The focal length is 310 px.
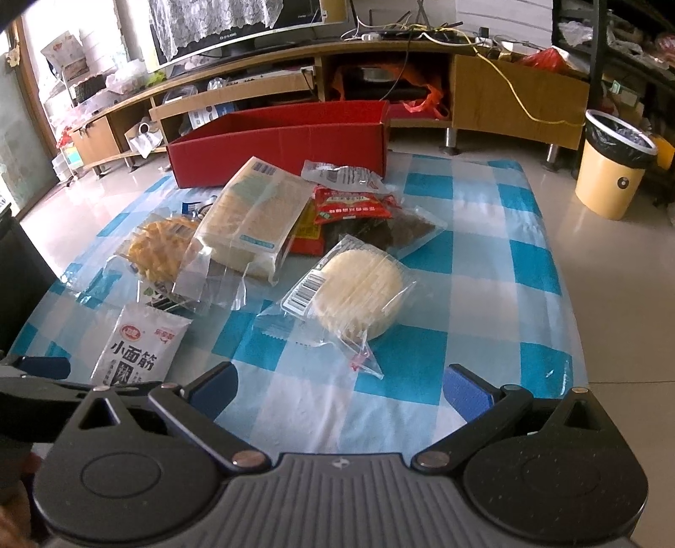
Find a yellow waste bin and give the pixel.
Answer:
(612, 169)

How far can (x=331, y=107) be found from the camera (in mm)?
427

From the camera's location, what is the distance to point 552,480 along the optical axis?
41 millimetres

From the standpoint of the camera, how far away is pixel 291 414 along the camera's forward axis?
18.6 centimetres

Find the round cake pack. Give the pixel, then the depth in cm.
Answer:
(359, 291), 18.8 cm

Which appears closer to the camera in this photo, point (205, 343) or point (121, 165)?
point (205, 343)

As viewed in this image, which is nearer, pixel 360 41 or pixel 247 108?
pixel 360 41

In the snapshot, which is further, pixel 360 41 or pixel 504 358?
pixel 360 41

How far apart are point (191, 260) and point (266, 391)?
0.371 feet

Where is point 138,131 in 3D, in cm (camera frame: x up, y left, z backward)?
(74.2, 92.3, -107.7)

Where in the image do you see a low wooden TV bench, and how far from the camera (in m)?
(380, 68), 0.787 m

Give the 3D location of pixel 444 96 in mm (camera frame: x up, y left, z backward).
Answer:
(640, -337, -837)

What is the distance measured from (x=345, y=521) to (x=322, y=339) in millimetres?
146

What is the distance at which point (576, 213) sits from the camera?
27.81 inches

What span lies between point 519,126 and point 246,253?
910 millimetres

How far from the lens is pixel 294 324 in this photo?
189mm

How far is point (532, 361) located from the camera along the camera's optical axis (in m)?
0.188

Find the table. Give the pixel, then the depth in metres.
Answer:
(485, 261), 0.250 metres

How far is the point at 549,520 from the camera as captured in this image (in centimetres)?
3.2

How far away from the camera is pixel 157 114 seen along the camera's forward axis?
3.034ft

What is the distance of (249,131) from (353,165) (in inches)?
5.00
